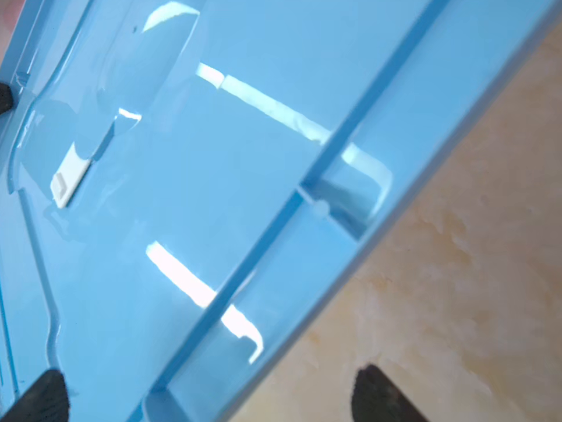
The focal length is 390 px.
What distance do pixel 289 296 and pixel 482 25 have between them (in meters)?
0.058

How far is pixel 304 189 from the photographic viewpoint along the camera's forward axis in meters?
0.084

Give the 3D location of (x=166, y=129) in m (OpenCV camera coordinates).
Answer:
(-0.039, -0.026, 0.126)

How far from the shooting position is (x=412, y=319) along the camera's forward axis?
1.079ft

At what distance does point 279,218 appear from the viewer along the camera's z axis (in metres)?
0.087

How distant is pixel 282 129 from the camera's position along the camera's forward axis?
0.317ft

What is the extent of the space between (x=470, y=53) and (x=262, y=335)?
0.209 feet

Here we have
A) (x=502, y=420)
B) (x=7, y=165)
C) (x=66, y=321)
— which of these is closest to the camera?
(x=66, y=321)

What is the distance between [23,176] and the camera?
0.200m

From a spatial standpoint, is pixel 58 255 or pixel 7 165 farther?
pixel 7 165

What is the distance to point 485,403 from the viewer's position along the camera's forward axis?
0.282 metres

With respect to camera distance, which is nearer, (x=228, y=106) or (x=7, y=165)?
(x=228, y=106)

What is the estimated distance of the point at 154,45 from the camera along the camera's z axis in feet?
0.452

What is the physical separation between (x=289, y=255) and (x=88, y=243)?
0.304 ft

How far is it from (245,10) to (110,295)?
97 mm

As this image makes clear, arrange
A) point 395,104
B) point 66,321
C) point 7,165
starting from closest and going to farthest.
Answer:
1. point 395,104
2. point 66,321
3. point 7,165

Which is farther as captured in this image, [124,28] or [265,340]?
[124,28]

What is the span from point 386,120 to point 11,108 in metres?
0.253

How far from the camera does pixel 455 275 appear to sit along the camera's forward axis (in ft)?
1.079

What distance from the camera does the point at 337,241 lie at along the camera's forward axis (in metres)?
0.082

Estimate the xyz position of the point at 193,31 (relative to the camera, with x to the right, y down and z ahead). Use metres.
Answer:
(-0.030, -0.057, 0.125)

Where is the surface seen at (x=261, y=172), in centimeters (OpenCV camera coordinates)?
(-0.5, -0.9, 9.8)

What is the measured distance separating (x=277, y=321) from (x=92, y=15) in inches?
6.79
